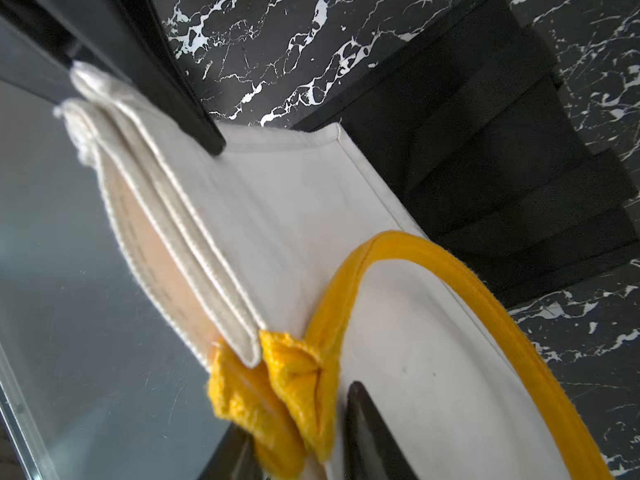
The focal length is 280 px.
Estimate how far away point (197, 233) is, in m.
0.075
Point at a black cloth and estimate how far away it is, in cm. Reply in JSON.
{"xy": [456, 120], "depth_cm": 25.9}
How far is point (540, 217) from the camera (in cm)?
24.5
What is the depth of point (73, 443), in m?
0.457
